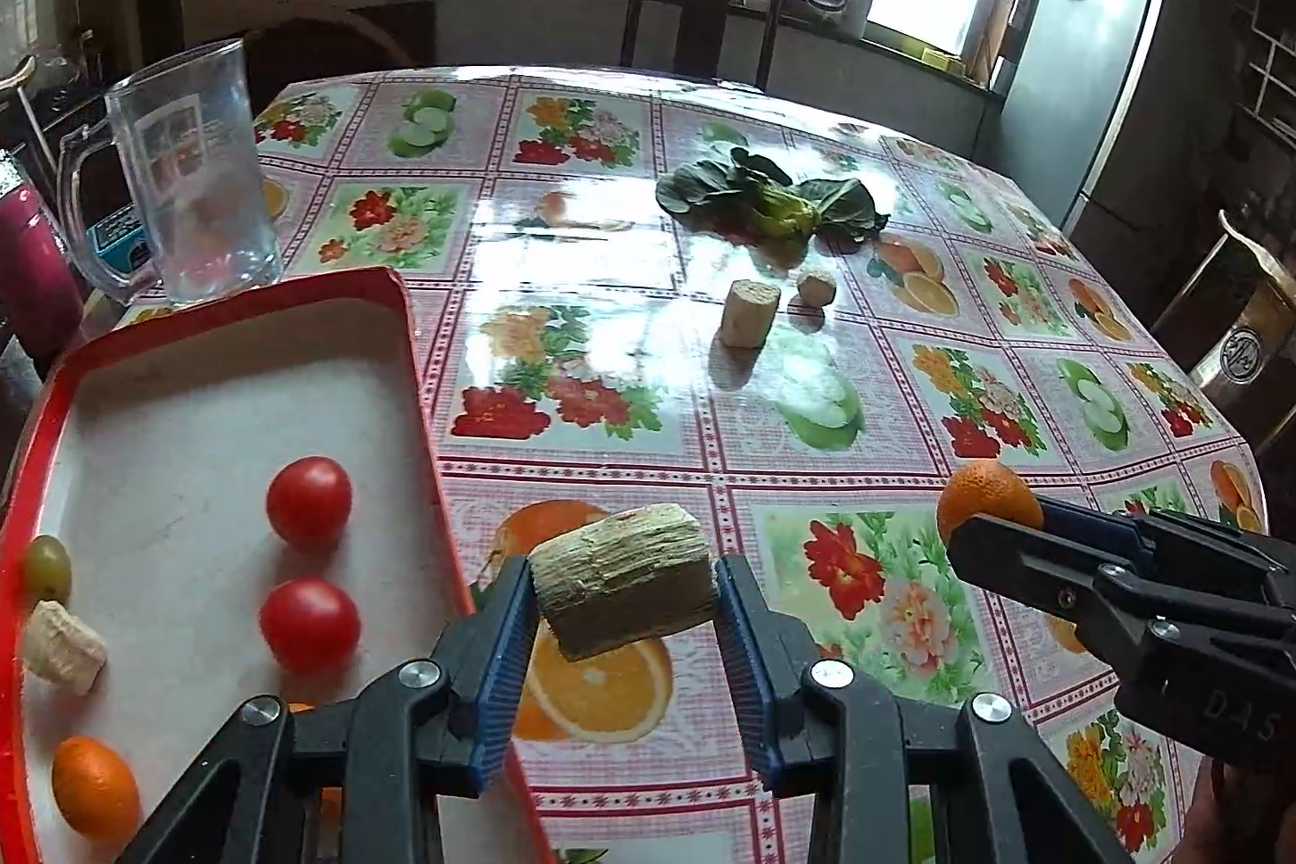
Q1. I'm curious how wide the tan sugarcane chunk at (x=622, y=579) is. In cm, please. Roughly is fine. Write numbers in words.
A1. four centimetres

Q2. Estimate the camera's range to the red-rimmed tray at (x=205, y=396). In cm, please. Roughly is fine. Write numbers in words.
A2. twenty-one centimetres

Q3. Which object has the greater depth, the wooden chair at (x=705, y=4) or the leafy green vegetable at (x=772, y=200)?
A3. the wooden chair

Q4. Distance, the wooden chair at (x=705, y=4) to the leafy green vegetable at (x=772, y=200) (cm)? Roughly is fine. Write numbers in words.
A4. one hundred twenty centimetres

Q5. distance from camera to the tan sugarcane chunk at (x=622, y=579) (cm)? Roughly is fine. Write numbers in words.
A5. ten centimetres

